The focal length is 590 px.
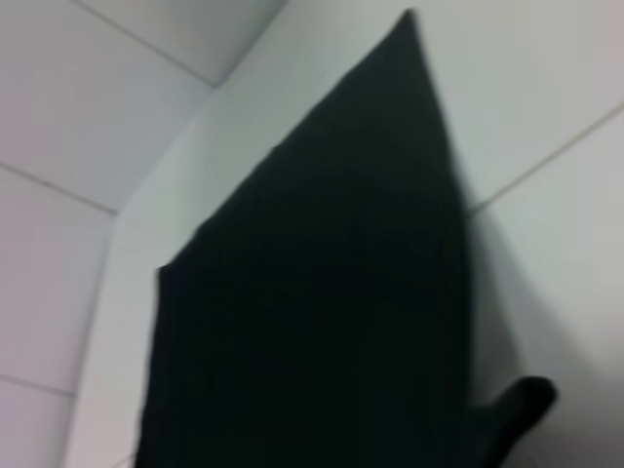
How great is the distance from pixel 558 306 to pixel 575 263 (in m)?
0.027

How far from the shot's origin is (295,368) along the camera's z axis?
0.496 m

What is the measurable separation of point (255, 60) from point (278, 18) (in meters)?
0.072

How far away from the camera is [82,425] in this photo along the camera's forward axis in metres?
0.916

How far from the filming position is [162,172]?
108.1 cm

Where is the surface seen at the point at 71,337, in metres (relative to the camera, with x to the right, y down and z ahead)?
(-0.432, 0.178, 1.046)

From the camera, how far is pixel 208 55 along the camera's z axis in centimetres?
96.1

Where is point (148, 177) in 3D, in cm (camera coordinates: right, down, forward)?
(-32.4, -11.2, 113.7)

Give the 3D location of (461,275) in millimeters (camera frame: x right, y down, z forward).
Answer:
(96, 26, 393)

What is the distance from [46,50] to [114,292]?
1.343 feet

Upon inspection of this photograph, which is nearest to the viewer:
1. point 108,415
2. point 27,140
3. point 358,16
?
point 358,16

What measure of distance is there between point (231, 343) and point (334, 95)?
0.283m

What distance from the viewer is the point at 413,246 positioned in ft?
1.429

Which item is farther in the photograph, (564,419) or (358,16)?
(358,16)

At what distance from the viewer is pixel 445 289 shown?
1.300 feet

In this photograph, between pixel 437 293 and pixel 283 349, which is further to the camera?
pixel 283 349

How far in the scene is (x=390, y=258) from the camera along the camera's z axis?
0.450 metres

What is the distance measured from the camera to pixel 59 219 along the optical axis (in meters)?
1.123

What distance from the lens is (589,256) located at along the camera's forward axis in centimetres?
33.3

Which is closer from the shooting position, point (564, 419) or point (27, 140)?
point (564, 419)

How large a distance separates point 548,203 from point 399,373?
0.478 feet

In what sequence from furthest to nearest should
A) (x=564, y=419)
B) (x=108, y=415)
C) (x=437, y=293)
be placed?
1. (x=108, y=415)
2. (x=437, y=293)
3. (x=564, y=419)

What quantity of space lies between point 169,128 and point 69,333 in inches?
15.87
